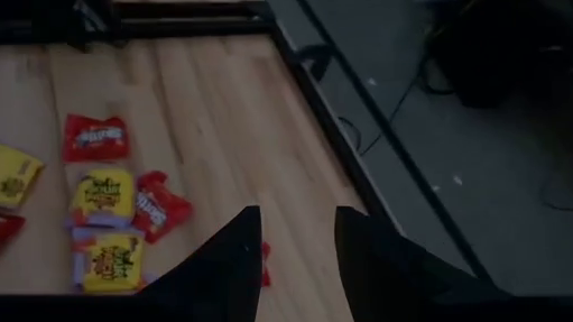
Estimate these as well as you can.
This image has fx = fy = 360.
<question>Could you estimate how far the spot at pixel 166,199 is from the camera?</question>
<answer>approx. 0.440 meters</answer>
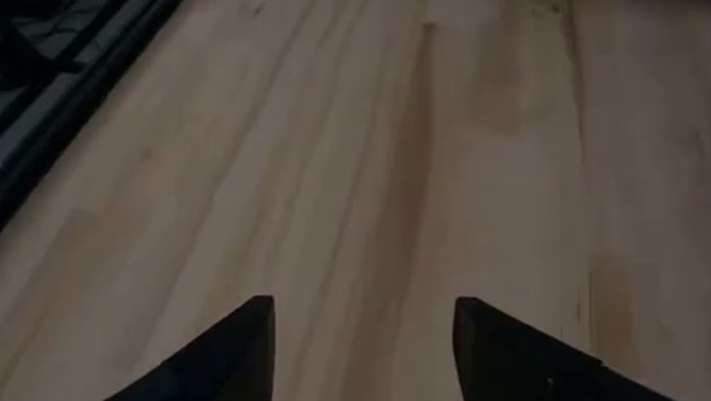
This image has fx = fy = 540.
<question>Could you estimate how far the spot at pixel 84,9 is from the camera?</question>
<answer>approx. 2.174 meters</answer>
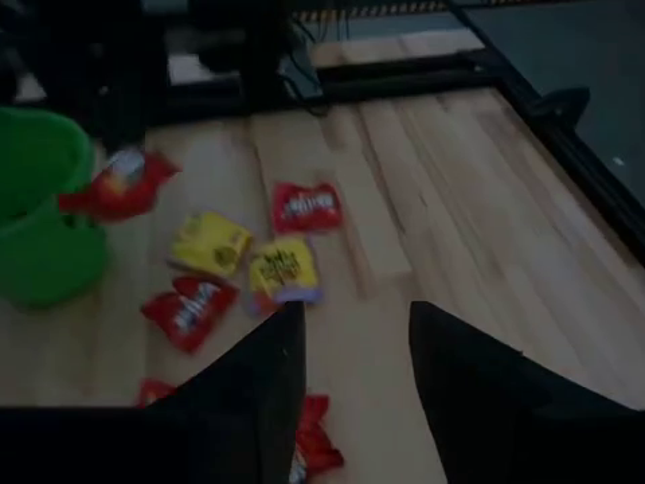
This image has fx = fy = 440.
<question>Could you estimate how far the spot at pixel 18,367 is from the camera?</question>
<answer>approx. 0.390 meters</answer>
